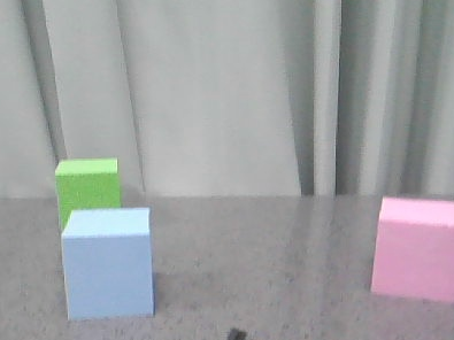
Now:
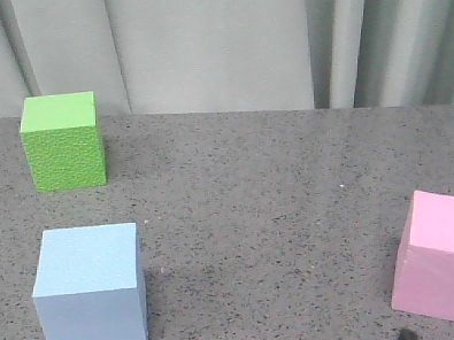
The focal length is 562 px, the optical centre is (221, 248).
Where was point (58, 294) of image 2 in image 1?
[83, 236]
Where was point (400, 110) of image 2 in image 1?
[375, 197]
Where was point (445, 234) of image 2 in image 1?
[409, 216]
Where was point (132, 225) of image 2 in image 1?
[146, 211]
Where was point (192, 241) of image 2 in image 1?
[195, 258]
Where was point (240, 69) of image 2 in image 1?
[238, 159]
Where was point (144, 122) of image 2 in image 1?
[155, 199]
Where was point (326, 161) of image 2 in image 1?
[312, 219]
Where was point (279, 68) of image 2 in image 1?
[271, 159]
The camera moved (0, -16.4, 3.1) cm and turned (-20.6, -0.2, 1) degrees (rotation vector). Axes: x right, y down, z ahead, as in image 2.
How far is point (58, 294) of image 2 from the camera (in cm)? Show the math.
Same point in image 1: (83, 236)
Lens distortion: small
Corrected for the turn = (83, 236) rotated by (20.6, 0.2, -1) degrees = (73, 26)
Shift in y = 26 − 294 = -268 px
Pixels from centre = 26 − 248 = -222 px
Depth = (focal length × move down − pixels from centre × move ahead) ÷ shift = (562 × (-16.4) − (-222) × 3.1) ÷ (-268) = (-9216.8 − (-688.2)) ÷ (-268) = -8528.6 ÷ (-268) = 31.8 cm
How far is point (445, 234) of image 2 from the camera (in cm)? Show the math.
Same point in image 1: (409, 216)
Lens distortion: small
Corrected for the turn = (409, 216) rotated by (20.6, 0.2, -1) degrees = (426, -5)
Shift in y = -5 − 234 = -239 px
Pixels from centre = -5 − 248 = -253 px
Depth = (focal length × move down − pixels from centre × move ahead) ÷ shift = (562 × (-16.4) − (-253) × 3.1) ÷ (-239) = (-9216.8 − (-784.3)) ÷ (-239) = -8432.5 ÷ (-239) = 35.3 cm
